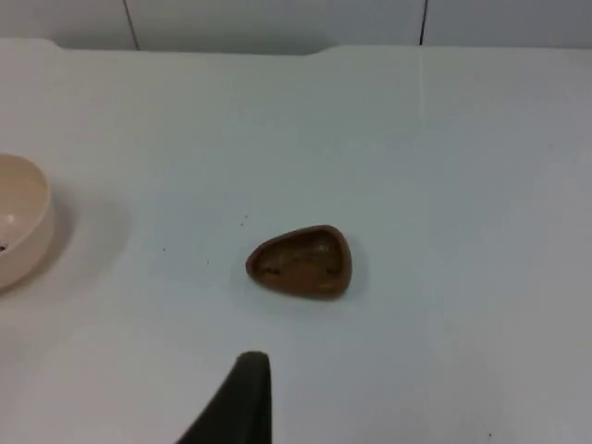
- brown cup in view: 1
